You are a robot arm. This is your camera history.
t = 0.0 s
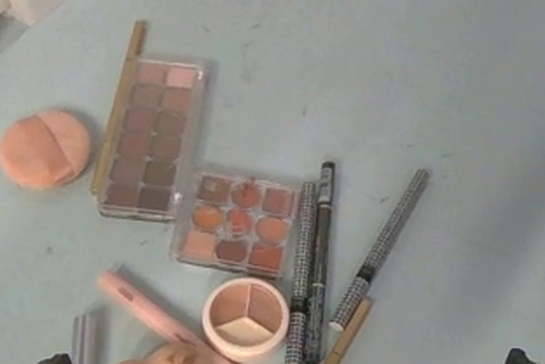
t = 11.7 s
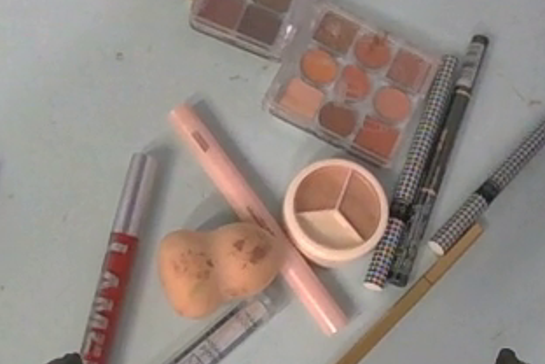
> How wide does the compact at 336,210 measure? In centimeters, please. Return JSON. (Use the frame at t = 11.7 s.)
{"value_cm": 4.9}
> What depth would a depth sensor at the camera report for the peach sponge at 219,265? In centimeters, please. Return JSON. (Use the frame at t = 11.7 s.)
{"value_cm": 31.7}
